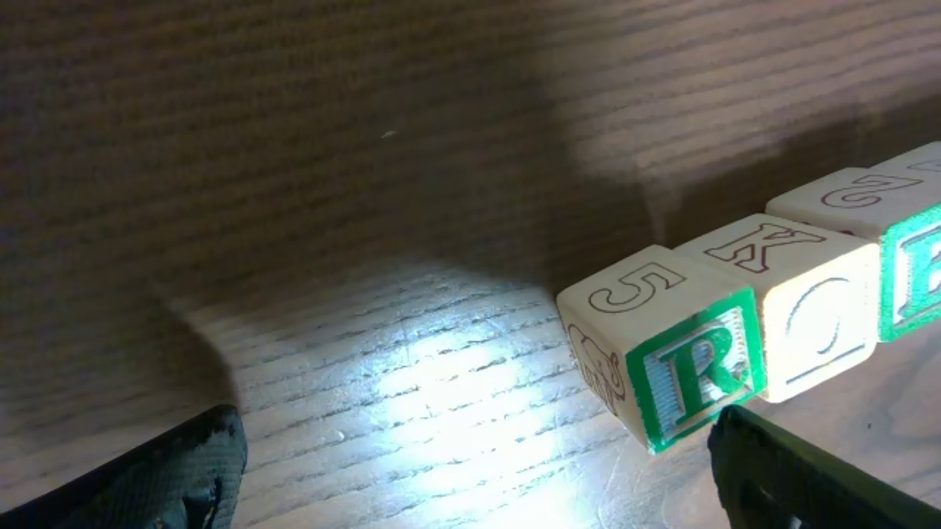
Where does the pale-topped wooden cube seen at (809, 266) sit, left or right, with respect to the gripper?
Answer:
Right
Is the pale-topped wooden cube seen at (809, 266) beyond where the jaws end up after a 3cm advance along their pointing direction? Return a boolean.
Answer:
False
